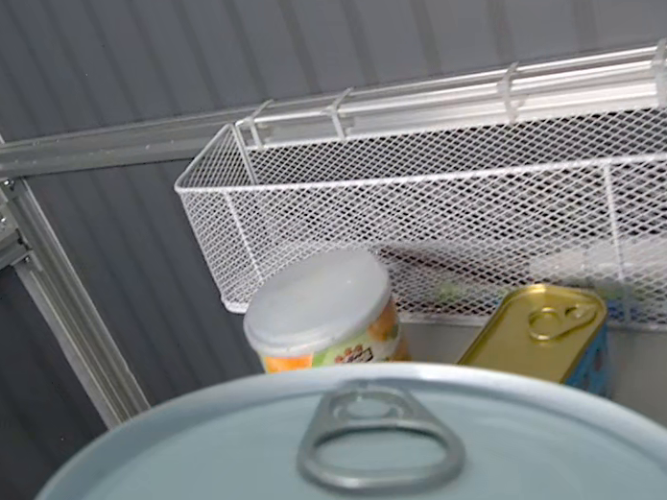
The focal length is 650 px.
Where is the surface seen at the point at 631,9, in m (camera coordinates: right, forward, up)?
(0.186, 0.382, 0.141)

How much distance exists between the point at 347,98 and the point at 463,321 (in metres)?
0.20

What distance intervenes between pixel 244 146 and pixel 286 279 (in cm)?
24.9

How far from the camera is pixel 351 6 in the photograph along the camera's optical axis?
1.582ft

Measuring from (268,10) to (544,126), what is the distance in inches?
9.48

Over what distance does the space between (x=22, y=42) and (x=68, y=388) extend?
1.453 ft

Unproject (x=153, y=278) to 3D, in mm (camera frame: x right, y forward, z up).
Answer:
(-214, 809, -31)

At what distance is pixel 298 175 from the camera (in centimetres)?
55.7

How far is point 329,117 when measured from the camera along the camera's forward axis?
0.51 m

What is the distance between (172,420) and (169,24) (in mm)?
545

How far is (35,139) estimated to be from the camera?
77.1 cm

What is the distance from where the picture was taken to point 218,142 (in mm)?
552

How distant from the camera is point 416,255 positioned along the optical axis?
408mm

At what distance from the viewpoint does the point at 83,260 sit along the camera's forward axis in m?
0.87

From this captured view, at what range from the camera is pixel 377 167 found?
0.51m

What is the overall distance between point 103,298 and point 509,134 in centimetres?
63.2

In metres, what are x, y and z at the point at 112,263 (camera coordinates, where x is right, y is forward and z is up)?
(-0.270, 0.837, -0.014)

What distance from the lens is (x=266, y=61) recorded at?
55.1 cm
